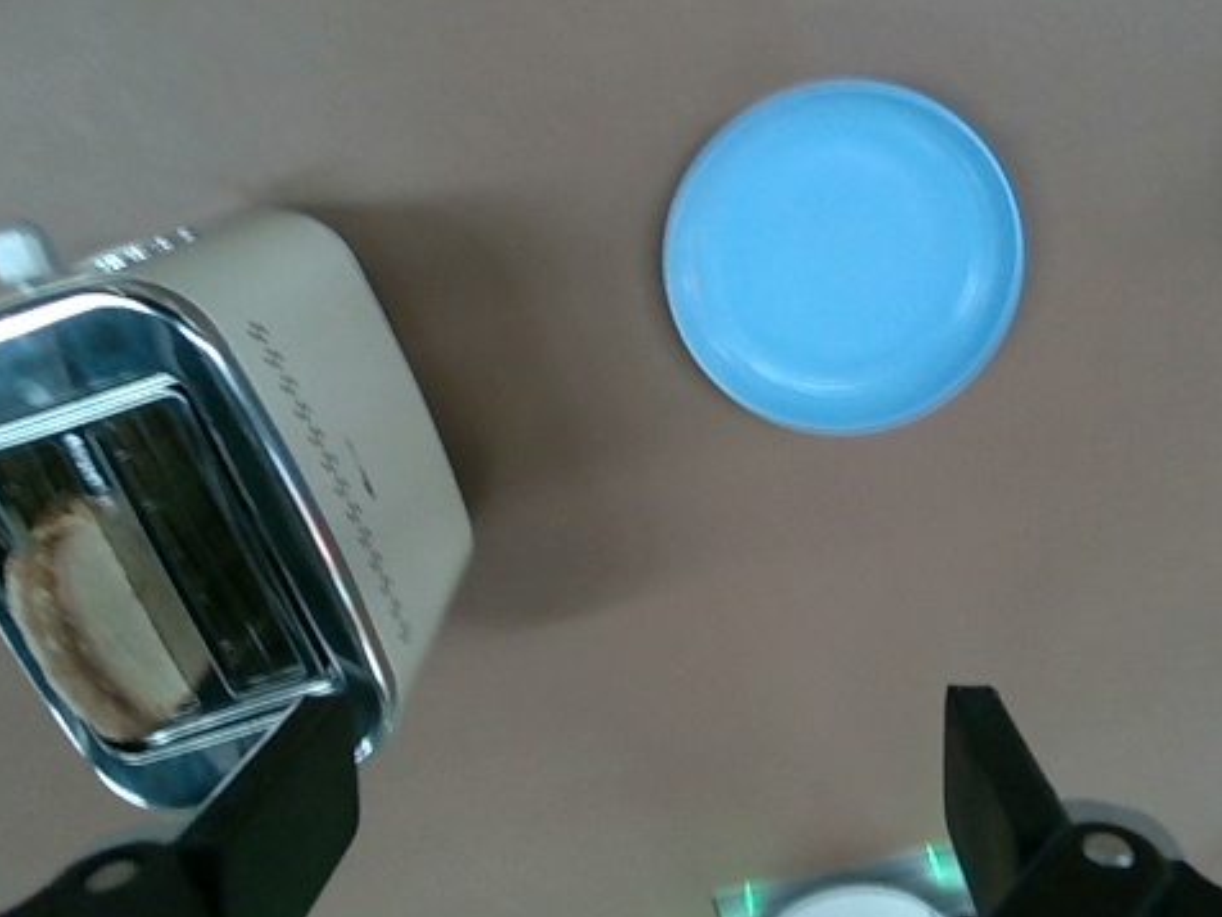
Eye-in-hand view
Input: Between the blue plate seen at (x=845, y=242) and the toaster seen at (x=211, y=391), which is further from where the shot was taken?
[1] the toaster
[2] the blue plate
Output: 2
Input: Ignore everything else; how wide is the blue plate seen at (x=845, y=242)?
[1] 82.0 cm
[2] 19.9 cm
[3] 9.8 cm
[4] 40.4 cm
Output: 2
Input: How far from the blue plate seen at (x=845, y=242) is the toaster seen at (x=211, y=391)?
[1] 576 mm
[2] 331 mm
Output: 2
